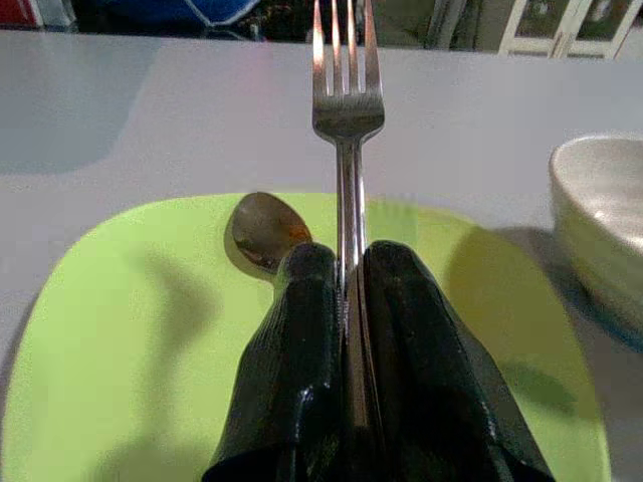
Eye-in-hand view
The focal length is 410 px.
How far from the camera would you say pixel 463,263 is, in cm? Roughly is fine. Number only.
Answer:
21
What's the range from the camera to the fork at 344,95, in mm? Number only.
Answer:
137
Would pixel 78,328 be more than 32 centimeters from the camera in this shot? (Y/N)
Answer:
N
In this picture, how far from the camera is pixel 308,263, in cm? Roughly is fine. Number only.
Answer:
9
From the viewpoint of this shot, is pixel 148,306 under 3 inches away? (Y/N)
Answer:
N
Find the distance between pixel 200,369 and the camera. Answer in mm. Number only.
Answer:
158
